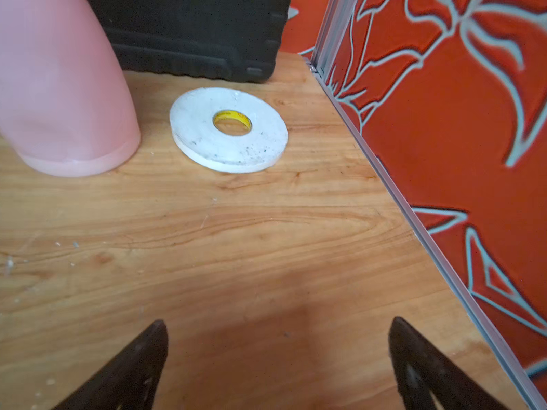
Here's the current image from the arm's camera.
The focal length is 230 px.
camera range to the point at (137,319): 0.14 metres
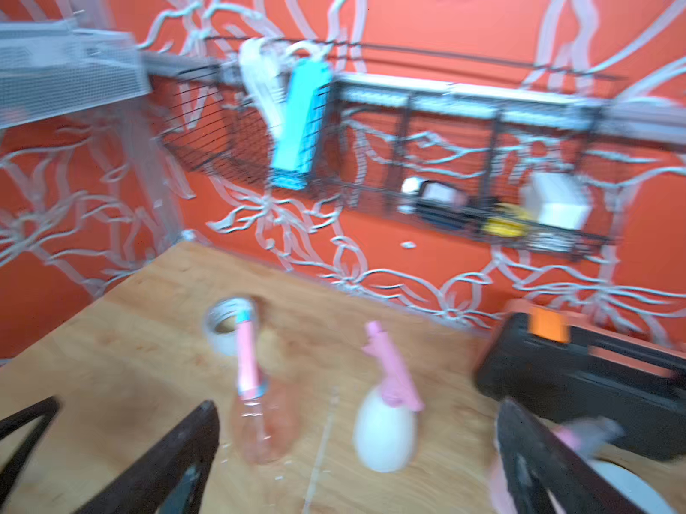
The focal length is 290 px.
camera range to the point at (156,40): 0.53 metres
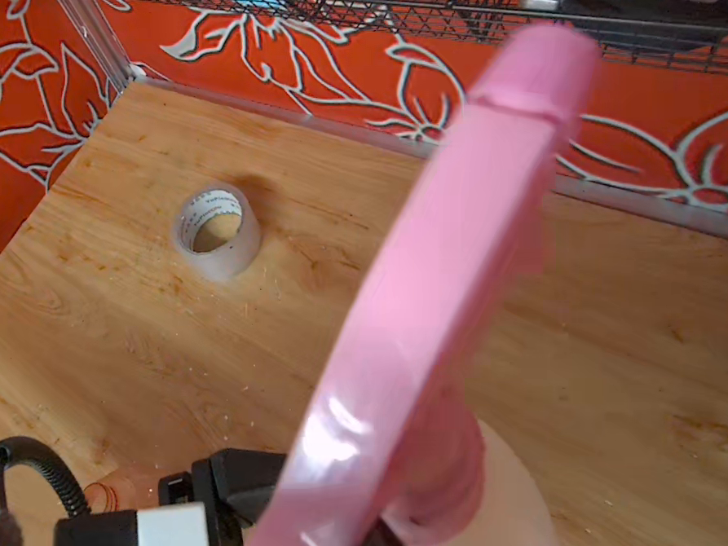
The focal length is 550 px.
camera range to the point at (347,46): 0.59 metres
